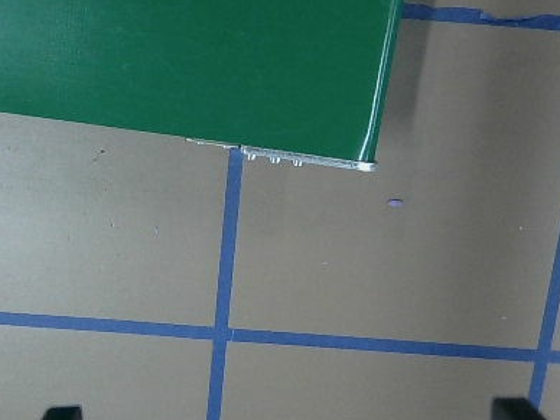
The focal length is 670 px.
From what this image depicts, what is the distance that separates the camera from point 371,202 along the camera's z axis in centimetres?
47.5

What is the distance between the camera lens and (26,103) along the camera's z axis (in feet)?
1.22

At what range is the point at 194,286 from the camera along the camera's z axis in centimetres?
48.5

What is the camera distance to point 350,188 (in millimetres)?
471

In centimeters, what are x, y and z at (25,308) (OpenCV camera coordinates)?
(-18.6, 7.2, 48.2)

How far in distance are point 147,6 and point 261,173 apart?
0.485 feet

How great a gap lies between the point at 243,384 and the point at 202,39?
0.874 feet

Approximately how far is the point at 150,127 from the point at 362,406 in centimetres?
27.7

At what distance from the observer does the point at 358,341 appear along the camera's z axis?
19.85 inches

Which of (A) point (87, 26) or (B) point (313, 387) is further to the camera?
(B) point (313, 387)

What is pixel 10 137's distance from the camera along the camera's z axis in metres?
0.45

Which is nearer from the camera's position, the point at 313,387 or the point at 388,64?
the point at 388,64

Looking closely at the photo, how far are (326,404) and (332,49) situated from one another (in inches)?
10.90

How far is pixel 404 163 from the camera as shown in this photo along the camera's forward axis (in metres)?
0.47

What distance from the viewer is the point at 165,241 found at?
47.4 cm

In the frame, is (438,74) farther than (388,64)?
Yes

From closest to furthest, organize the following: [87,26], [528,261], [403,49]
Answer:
[87,26], [403,49], [528,261]

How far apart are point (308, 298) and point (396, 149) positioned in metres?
0.12

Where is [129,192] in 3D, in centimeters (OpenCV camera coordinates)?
(-10.6, -1.2, 46.2)

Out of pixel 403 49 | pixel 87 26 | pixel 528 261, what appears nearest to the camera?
pixel 87 26

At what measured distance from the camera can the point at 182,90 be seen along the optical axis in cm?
37.4

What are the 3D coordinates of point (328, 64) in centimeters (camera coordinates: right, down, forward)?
(2.7, -8.3, 37.6)

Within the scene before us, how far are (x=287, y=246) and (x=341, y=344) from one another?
8.6 cm
